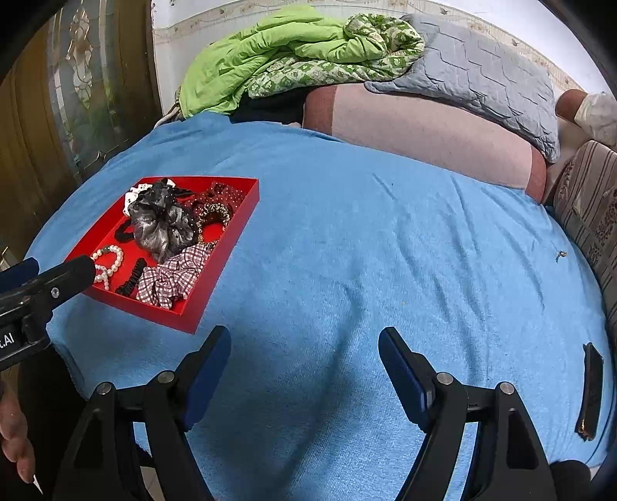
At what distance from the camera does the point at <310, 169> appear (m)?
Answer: 0.430 m.
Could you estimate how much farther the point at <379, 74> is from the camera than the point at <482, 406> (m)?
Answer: 0.404 m.
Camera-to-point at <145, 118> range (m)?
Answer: 0.821 m.
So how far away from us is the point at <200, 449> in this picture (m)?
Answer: 0.127 m.
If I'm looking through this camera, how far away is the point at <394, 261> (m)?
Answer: 0.272 m.
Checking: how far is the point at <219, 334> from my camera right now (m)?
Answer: 0.099 m.
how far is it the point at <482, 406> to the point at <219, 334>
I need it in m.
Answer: 0.112 m.
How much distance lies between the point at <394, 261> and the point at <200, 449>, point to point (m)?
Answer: 0.280 m.
